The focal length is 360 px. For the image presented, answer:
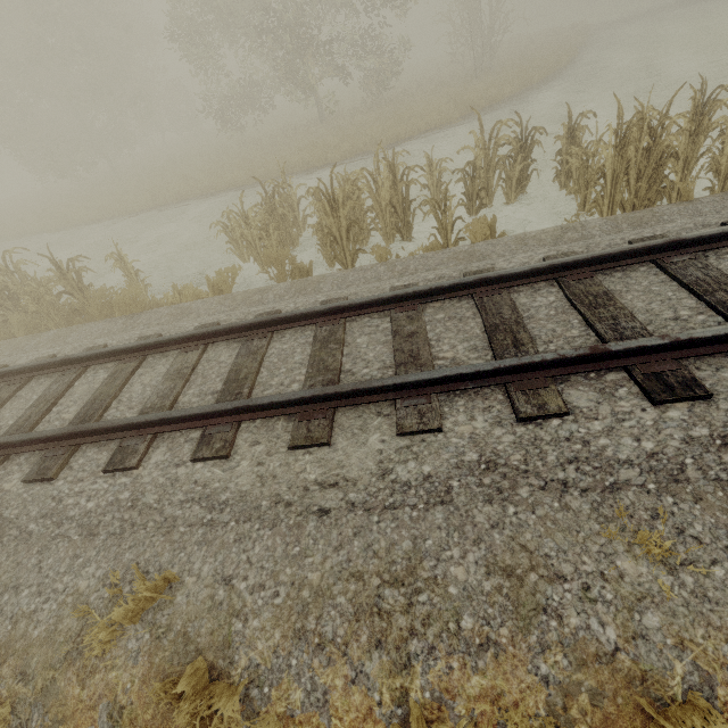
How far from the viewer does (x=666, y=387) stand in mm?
2816

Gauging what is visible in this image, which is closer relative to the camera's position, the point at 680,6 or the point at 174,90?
the point at 680,6

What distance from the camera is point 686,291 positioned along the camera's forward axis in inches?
143

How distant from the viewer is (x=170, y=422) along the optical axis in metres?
3.83

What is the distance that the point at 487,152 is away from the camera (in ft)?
25.0

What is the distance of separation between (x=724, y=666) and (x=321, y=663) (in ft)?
7.15

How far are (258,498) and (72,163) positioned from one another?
103 feet

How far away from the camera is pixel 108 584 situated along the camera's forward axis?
2.92m

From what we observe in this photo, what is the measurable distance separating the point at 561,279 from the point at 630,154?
9.92 ft

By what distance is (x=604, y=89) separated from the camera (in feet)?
47.0

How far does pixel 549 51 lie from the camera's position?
22.8 m

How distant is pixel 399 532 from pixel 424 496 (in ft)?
1.07

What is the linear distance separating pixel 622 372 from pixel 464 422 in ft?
4.61

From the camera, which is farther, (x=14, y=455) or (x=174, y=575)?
(x=14, y=455)

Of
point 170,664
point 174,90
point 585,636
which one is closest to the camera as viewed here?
point 585,636

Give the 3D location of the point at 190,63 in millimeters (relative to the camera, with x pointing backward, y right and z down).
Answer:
(-18375, -8757, -15188)

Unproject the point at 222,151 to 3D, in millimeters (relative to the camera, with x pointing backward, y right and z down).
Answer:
(-22938, -8924, -13368)

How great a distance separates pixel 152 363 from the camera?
5074 millimetres

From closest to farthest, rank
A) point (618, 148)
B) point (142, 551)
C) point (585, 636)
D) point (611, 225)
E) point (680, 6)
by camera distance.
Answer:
point (585, 636), point (142, 551), point (611, 225), point (618, 148), point (680, 6)

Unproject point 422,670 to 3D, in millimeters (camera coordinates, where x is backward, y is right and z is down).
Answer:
(-2141, 345, 1803)

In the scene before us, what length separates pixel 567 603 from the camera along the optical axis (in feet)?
7.04

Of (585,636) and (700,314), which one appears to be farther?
(700,314)

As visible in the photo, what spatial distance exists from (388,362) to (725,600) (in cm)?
288
